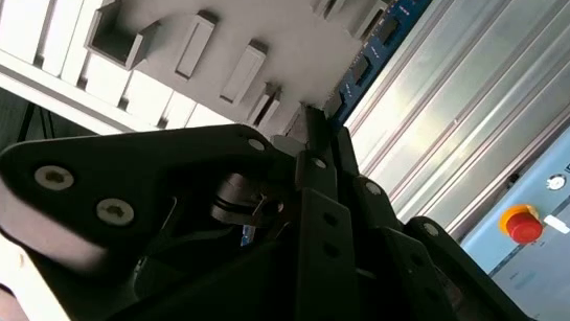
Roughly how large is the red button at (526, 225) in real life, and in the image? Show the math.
True size ≈ 2.7 cm
Endpoints: (513, 239), (534, 218)
Apparent size = √((534 - 513)² + (239 - 218)²) = 30 px
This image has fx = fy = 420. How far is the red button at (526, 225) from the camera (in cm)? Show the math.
Distance from the camera = focal length × true size / apparent size = 420 × 2.7 / 30 = 37.8 cm
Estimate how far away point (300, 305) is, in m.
0.069
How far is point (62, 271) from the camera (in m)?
0.070
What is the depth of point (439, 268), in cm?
11.4
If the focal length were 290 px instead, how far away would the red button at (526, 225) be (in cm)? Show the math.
Distance from the camera = focal length × true size / apparent size = 290 × 2.7 / 30 = 26.1 cm
